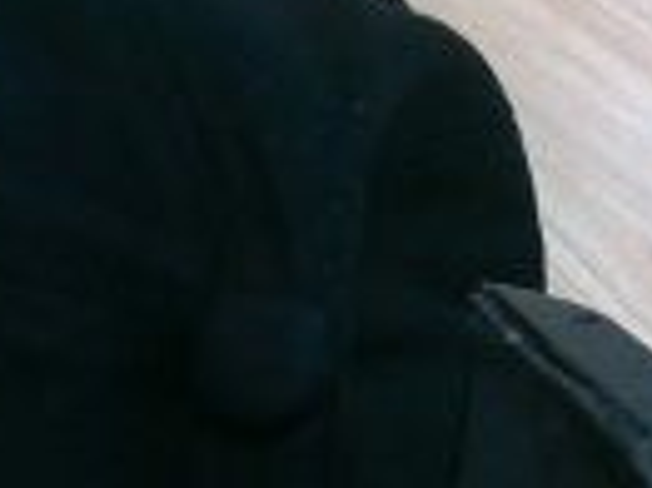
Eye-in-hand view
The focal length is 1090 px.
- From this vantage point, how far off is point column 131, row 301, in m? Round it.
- About 0.19 m from the camera.
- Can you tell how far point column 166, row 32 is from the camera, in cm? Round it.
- It's 20 cm away.
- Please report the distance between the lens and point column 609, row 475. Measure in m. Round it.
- 0.08 m from the camera.
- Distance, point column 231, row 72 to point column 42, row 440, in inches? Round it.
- Around 3 in, point to point.
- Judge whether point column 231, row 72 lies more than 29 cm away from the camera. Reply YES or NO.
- NO.
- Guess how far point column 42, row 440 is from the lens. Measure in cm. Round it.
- Somewhere near 19 cm.
